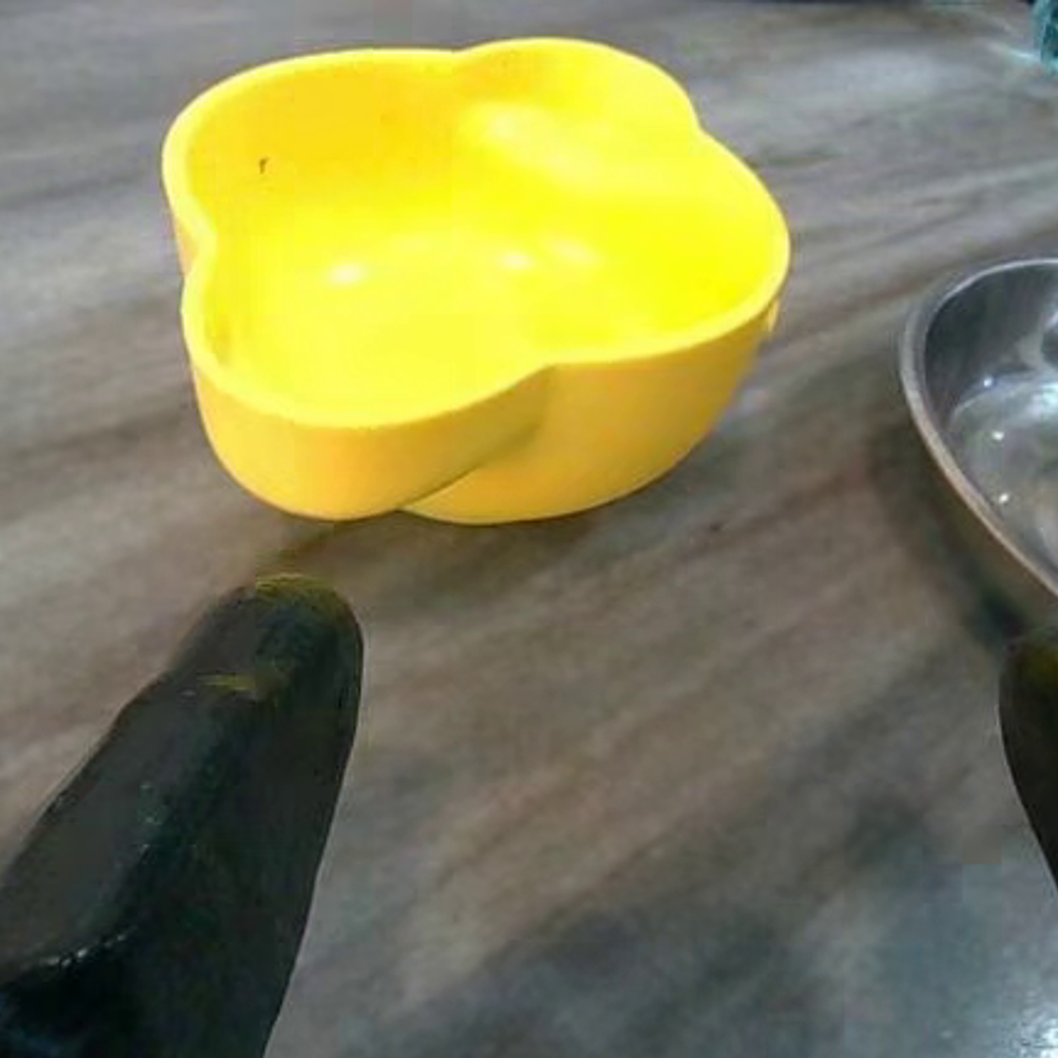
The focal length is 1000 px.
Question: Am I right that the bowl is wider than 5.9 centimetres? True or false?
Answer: true

